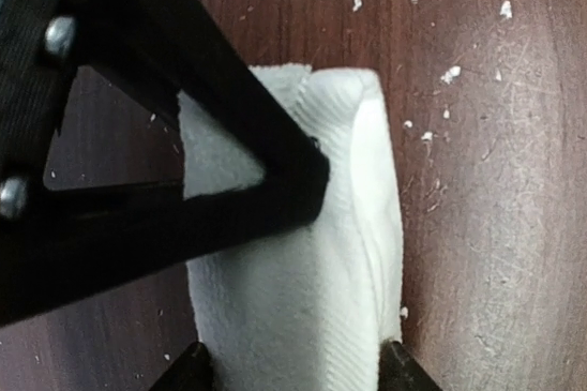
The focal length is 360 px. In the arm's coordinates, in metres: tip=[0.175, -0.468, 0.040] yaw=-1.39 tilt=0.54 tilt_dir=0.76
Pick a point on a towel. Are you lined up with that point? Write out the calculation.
Towel: at (297, 307)
Where the gripper would land: (294, 361)
Error right in the picture: about 0.008 m
Error up in the picture: about 0.025 m
Picture right, in the arm's axes = (cos(yaw), sin(yaw)) = (cos(-1.39), sin(-1.39)) = (0.180, -0.984)
Picture up, in the arm's axes = (-sin(yaw), cos(yaw)) = (0.984, 0.180)
Move = error right * picture right + error up * picture up = 0.008 * (0.180, -0.984) + 0.025 * (0.984, 0.180) = (0.026, -0.003) m
New position = tip + move = (0.175, -0.468) + (0.026, -0.003) = (0.201, -0.471) m
Length of the move = sqrt(0.026^2 + (-0.003)^2) = 0.026 m
Lined up (within 0.02 m)? 0.026 >= 0.02, so no
